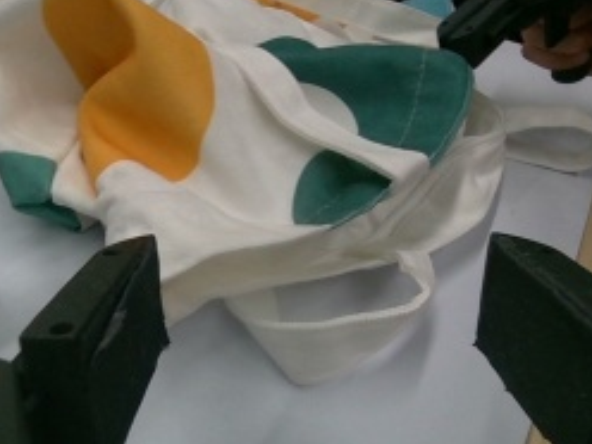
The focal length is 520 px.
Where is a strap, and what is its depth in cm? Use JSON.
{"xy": [316, 349], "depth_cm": 18.5}
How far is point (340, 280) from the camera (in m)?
0.23
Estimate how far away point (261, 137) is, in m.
0.22
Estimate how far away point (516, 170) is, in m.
0.33
